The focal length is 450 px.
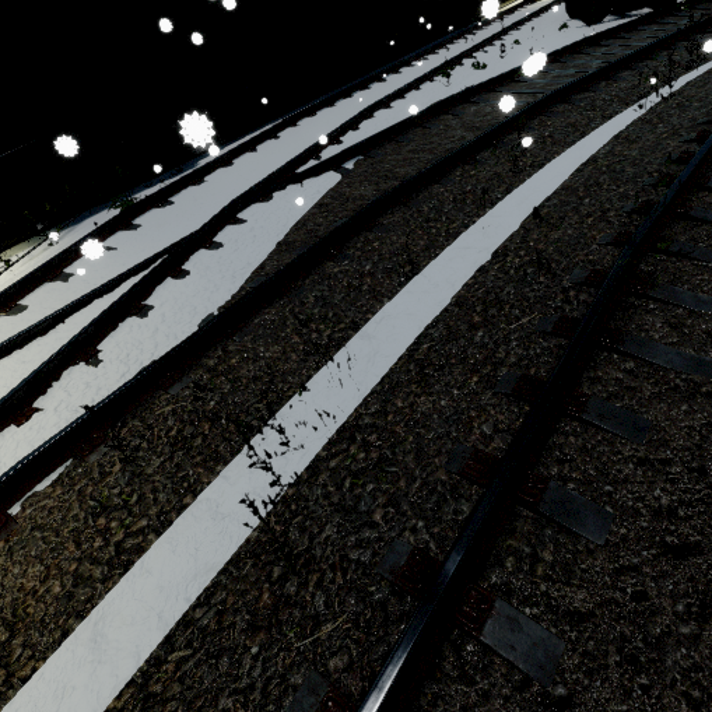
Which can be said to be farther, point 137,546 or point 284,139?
point 284,139

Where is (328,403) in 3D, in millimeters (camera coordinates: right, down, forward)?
(-216, 360, 3534)

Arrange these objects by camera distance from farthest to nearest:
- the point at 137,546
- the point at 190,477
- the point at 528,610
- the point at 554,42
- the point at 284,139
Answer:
the point at 554,42 > the point at 284,139 > the point at 190,477 > the point at 137,546 > the point at 528,610

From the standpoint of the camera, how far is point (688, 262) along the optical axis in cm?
367

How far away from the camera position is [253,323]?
435 cm

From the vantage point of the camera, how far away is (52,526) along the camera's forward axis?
10.1ft

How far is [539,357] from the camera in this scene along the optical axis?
3215 millimetres

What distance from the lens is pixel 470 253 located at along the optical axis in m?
4.75

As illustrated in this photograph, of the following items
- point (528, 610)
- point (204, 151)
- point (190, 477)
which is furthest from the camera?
point (204, 151)

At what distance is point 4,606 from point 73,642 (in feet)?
1.73

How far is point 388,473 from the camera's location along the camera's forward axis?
9.28 feet

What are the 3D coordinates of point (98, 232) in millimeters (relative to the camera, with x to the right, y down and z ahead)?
(-3872, -1875, 6723)

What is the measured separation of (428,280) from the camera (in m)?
4.53

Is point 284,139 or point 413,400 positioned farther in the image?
point 284,139

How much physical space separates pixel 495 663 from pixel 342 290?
3.36 meters

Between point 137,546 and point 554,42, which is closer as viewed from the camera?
point 137,546

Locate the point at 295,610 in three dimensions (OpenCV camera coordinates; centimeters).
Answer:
(-30, 128, 235)

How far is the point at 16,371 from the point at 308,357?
297 cm

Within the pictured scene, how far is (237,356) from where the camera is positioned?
159 inches

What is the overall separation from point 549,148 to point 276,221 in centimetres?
416

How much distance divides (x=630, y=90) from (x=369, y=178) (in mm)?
5160

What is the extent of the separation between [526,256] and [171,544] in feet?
12.7

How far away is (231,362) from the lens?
3993 millimetres
